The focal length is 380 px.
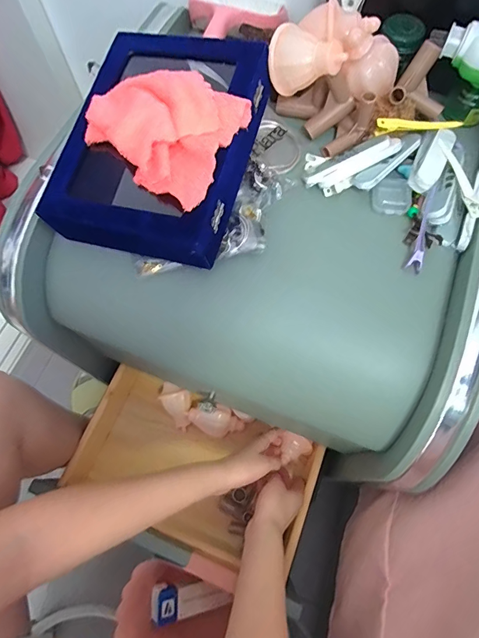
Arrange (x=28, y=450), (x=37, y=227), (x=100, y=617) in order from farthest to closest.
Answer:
1. (x=100, y=617)
2. (x=28, y=450)
3. (x=37, y=227)

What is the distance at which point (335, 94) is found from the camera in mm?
368

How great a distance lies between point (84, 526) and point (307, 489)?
1.015ft

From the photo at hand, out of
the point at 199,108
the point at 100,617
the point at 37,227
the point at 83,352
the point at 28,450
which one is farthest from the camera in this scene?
the point at 100,617

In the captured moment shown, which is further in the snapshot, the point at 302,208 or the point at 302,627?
the point at 302,627

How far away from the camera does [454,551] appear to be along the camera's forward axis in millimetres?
318

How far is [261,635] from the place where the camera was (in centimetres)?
31.1

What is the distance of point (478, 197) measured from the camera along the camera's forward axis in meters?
0.342

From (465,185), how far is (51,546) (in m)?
0.467

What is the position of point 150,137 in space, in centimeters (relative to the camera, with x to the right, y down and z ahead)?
(-6.8, -13.8, 28.7)

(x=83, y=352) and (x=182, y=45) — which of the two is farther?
(x=83, y=352)

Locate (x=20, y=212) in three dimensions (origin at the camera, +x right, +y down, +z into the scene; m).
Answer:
(-0.206, -0.100, 0.355)

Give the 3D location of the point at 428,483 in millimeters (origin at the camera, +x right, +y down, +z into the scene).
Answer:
(161, 141, 323)

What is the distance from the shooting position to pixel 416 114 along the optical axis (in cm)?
37.7

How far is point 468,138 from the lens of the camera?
0.404 meters

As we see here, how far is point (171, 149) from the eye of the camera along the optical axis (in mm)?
311

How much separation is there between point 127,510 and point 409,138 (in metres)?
0.444

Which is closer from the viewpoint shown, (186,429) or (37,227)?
(37,227)

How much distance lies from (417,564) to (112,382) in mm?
445

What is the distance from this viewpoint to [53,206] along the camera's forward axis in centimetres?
32.8

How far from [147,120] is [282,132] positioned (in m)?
0.162

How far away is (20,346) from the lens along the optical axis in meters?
0.793

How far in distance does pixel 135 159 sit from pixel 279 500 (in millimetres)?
396
